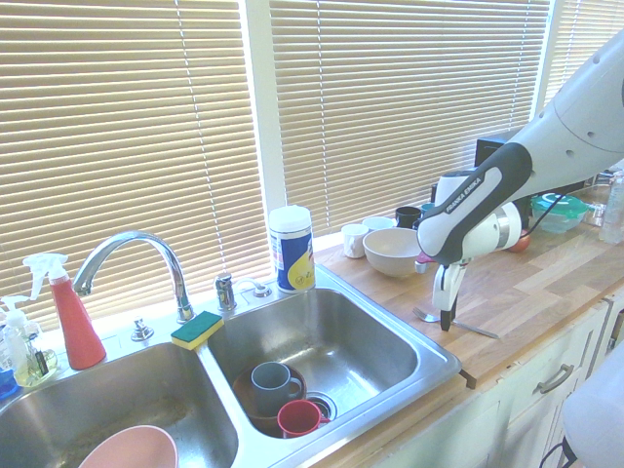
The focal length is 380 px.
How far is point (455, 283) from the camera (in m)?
0.767
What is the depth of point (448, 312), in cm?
79.7
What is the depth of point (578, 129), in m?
0.432
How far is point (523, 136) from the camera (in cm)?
48.9
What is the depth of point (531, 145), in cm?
47.7
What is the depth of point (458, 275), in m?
0.790
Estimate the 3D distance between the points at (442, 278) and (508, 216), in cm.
16.0
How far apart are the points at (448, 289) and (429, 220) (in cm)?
16.8
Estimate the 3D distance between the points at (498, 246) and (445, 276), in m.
0.119
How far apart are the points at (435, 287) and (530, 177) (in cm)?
31.1
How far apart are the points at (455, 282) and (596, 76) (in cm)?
44.7
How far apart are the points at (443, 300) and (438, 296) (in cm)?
1.1
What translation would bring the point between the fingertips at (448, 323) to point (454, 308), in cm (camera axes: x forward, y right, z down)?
1.4, 2.1, -3.0
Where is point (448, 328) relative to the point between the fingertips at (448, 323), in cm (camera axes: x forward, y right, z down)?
-4.4, -1.5, 0.0
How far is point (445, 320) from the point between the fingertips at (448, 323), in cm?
6.0
